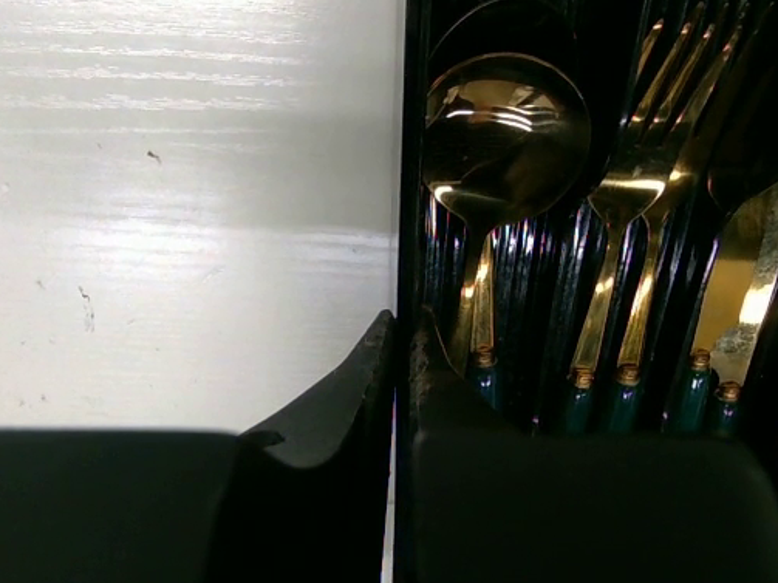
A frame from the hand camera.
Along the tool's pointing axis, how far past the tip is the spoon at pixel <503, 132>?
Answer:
That'd be 3.5 centimetres.
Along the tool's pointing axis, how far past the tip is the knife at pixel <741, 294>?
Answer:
That'd be 2.6 centimetres.
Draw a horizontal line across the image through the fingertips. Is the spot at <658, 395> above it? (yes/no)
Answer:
No.
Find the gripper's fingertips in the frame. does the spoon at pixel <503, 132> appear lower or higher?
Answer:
In the frame, the spoon at pixel <503, 132> appears higher than the gripper's fingertips.
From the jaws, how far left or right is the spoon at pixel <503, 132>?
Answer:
From here, 2.4 centimetres right.
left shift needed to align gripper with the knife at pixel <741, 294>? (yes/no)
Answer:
no
